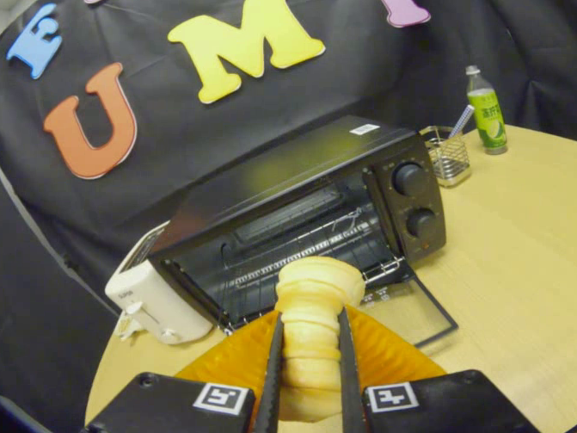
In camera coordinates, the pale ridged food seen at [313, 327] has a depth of 123 millimeters.
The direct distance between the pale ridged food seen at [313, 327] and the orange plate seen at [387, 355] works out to 41 millimeters.
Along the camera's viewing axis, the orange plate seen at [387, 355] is 91 millimeters out.
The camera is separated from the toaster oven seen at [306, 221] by 488 millimeters.
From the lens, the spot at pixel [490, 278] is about 252 millimeters away.
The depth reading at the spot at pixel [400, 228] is 276 millimeters.
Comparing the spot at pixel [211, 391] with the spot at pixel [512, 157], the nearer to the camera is the spot at pixel [211, 391].
